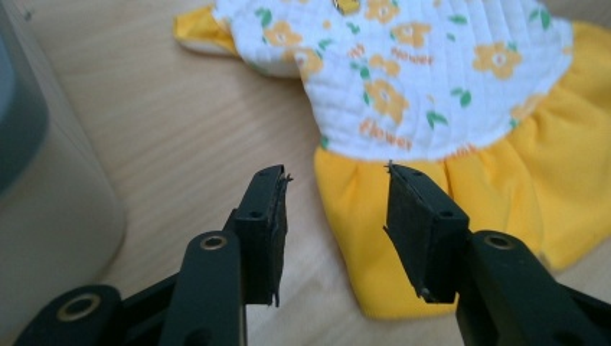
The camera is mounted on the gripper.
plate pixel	plate not found
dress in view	true
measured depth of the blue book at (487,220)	no blue book in view
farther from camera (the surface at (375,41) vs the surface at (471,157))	the surface at (375,41)
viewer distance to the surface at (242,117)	8 inches
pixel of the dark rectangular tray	dark rectangular tray not visible
